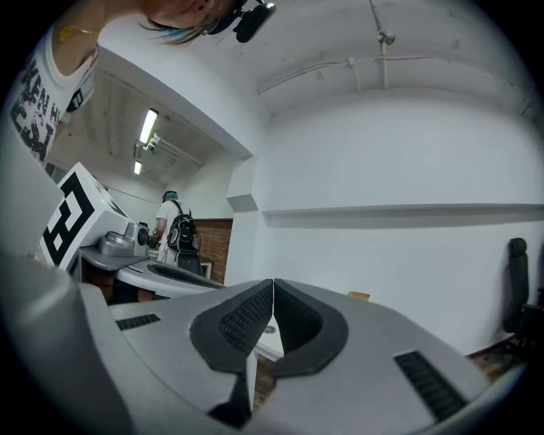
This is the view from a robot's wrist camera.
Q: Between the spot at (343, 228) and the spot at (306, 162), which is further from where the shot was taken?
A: the spot at (306, 162)
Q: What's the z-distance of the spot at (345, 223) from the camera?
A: 1.1 metres
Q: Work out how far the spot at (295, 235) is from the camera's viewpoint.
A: 1.3 metres
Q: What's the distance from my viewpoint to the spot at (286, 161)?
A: 1.4 metres
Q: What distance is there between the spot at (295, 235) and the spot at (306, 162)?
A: 0.8 metres
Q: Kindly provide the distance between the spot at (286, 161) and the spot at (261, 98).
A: 1.3 metres
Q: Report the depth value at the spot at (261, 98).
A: 1.6 metres
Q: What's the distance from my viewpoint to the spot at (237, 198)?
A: 1.4 metres
